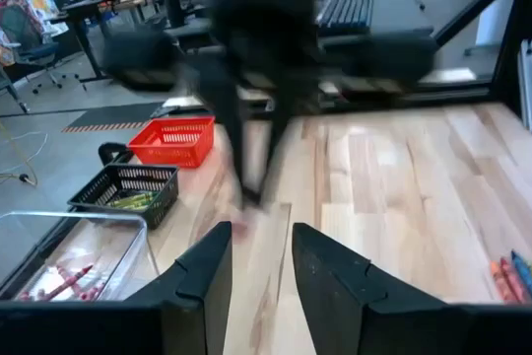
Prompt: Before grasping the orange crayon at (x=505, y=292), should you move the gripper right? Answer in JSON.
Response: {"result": true}

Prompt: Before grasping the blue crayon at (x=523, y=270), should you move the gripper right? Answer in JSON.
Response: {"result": true}

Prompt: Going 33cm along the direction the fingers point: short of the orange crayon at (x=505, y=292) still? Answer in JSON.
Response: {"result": false}

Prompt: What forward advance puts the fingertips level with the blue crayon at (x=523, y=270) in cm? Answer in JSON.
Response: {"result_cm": 17.4}

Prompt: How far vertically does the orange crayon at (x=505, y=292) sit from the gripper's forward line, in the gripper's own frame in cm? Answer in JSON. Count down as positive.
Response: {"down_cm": 15.2}

